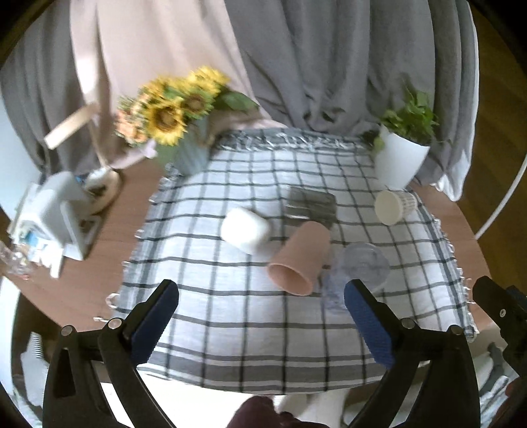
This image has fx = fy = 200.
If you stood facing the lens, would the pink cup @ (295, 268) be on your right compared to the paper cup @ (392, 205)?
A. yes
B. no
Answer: A. yes
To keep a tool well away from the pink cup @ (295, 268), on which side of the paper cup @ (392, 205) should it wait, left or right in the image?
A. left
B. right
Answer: B. right
